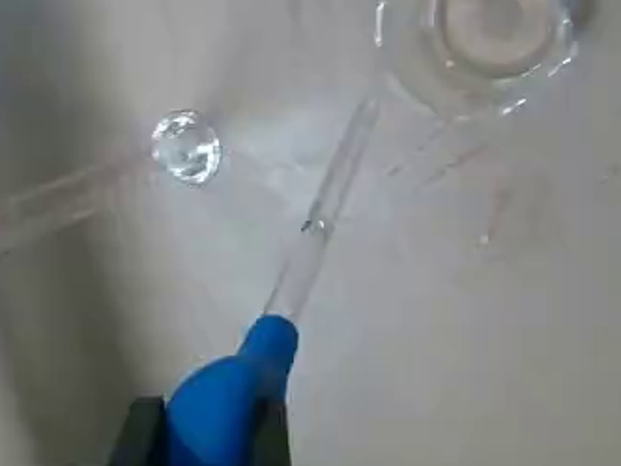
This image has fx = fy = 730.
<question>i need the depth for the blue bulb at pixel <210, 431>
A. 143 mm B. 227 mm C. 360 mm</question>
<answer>A</answer>
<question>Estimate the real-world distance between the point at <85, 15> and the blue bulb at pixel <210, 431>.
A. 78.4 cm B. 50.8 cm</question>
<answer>B</answer>
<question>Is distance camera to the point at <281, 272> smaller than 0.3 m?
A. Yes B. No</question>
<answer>B</answer>
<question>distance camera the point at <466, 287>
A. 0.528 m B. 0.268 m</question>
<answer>A</answer>
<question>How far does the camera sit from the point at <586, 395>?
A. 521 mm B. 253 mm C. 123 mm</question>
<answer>A</answer>
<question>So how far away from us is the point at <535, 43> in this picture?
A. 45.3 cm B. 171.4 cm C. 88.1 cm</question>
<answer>A</answer>
